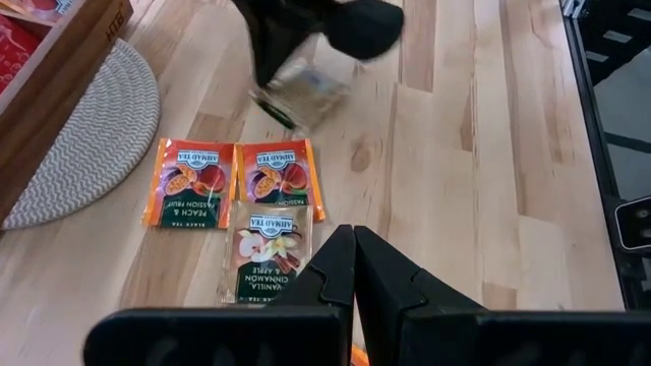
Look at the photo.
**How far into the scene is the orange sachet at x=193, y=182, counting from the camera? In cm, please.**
26.2 centimeters.

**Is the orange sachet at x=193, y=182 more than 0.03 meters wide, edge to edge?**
Yes.

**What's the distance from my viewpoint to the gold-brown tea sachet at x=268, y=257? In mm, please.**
248 millimeters.

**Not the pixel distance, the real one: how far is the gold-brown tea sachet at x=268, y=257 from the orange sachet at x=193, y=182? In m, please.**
0.085 meters.

